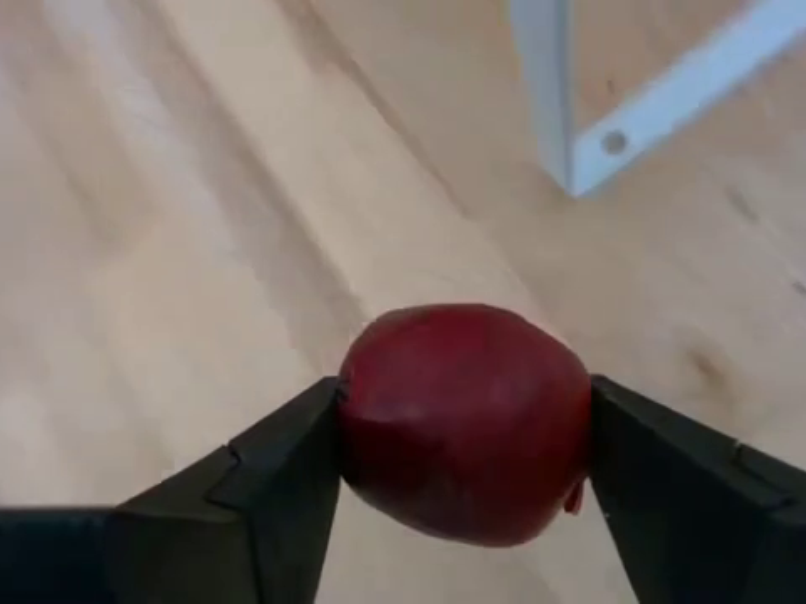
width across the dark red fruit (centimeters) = 4
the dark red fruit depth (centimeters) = 9
